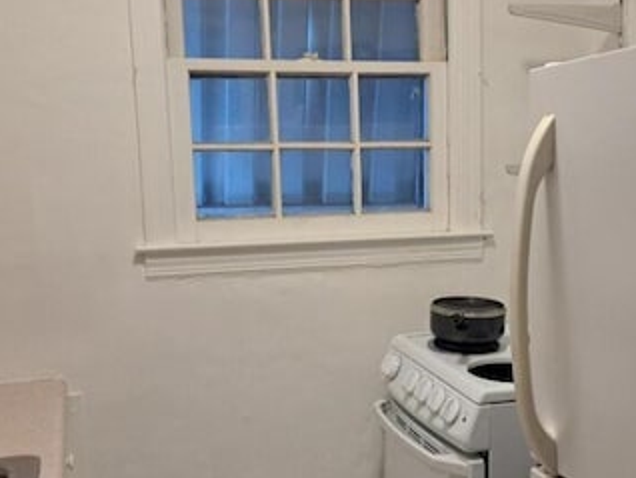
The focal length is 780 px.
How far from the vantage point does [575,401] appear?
1081 mm

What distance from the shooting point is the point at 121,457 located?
6.72 ft

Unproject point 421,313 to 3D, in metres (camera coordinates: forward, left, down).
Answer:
(2.20, -0.30, 0.21)

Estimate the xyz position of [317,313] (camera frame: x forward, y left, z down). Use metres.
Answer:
(2.13, 0.00, 0.20)

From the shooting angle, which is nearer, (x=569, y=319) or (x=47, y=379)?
(x=569, y=319)

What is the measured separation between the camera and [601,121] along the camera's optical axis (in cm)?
100

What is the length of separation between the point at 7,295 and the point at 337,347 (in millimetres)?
844

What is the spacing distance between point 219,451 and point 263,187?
728 millimetres

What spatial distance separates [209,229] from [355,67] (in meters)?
0.60

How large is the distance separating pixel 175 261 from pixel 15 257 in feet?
1.23

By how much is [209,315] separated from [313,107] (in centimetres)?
64

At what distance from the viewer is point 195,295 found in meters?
2.05

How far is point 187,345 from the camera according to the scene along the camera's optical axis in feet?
6.77

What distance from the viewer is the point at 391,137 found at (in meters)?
2.25

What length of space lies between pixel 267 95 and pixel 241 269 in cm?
48

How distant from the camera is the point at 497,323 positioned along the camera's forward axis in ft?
6.25

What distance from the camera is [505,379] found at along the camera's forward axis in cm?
180

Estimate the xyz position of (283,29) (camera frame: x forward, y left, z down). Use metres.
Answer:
(2.15, 0.09, -0.57)

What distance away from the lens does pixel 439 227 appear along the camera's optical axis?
87.4 inches
